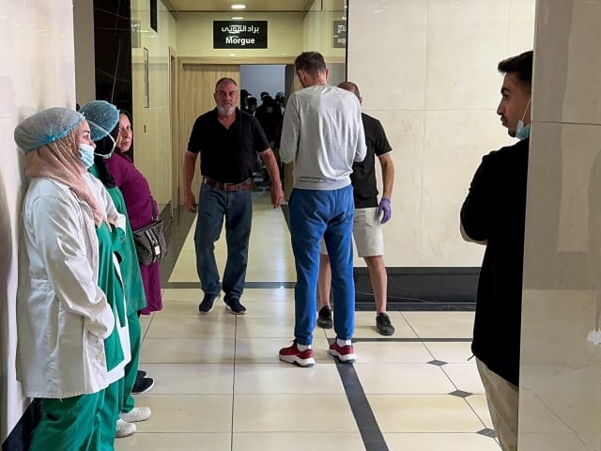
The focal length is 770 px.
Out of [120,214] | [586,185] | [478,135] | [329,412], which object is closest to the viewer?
[586,185]

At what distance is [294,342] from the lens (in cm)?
454

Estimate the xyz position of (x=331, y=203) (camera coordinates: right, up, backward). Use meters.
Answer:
(0.17, 0.12, -4.28)

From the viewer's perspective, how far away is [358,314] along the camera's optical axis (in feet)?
18.8

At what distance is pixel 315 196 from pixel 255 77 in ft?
47.7

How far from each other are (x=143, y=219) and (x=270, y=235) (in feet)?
20.9

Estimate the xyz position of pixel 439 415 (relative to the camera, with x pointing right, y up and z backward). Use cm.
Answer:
(68, -93, -377)

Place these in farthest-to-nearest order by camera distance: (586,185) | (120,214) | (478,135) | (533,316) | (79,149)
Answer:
(478,135)
(120,214)
(79,149)
(533,316)
(586,185)

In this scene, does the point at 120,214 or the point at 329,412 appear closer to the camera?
the point at 120,214

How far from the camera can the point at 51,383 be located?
2558mm

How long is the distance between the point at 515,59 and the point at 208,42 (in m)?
10.7

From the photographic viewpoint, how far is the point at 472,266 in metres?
6.03

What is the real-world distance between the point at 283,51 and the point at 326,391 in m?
9.22

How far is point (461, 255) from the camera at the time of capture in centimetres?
602

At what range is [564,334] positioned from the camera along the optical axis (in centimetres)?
156

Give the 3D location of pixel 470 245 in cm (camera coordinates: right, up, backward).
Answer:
(131, -16, -598)

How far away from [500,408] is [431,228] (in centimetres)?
375

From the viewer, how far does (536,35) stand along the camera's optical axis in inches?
69.4

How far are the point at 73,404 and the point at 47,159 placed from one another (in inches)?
32.7

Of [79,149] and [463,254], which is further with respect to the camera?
[463,254]

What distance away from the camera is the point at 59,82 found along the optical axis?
3.33 m

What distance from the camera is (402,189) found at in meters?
5.91

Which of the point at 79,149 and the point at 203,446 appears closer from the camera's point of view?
the point at 79,149
